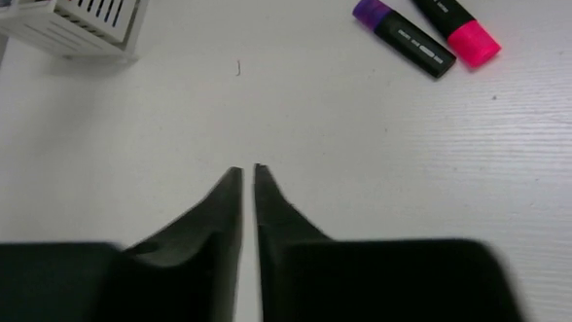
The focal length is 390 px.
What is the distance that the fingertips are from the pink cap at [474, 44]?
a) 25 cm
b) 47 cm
a

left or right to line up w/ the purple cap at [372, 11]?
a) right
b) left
a

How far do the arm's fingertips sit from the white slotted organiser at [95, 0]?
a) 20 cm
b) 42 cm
b

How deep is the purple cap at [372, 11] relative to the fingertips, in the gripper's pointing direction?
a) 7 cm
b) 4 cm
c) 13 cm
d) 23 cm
d

